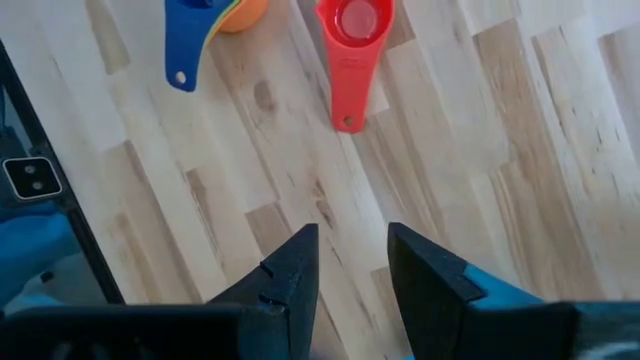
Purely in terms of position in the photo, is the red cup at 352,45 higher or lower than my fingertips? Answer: Higher.
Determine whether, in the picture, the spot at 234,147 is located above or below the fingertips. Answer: Above.
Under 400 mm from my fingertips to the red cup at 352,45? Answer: Yes.
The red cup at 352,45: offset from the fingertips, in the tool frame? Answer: 11 mm right; 68 mm up; 209 mm forward.
